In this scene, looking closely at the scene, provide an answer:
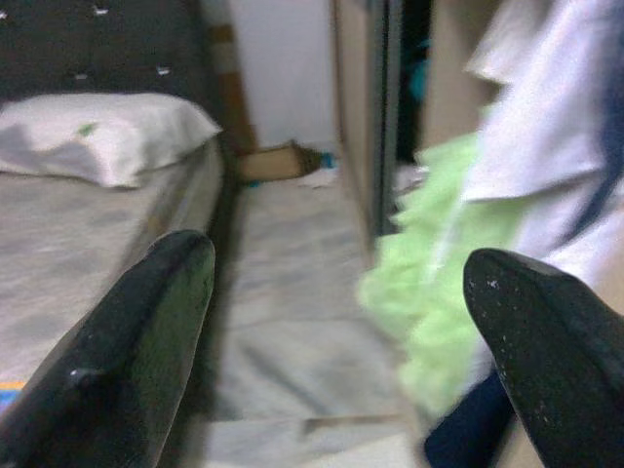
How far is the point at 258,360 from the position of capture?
101.6 centimetres

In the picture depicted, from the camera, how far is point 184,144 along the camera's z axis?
106.2cm

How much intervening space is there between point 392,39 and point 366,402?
805 millimetres

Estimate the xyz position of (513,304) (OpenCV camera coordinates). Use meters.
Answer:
(0.041, 0.014, 0.081)

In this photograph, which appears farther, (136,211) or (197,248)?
(136,211)

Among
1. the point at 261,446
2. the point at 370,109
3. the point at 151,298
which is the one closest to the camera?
the point at 151,298

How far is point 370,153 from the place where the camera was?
3.413ft

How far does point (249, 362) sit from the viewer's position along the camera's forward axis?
1.014 meters

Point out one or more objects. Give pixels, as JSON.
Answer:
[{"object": "wardrobe", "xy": [366, 107]}]

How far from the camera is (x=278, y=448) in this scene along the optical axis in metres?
0.842

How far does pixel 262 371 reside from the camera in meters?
0.988

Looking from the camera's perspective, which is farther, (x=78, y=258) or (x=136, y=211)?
(x=136, y=211)

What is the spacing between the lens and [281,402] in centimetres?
91.9

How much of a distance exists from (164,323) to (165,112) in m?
1.064

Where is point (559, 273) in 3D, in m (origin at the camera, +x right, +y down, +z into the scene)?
(0.048, 0.008, 0.077)

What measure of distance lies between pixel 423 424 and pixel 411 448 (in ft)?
0.243

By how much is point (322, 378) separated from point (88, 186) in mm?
741

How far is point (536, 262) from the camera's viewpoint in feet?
0.270
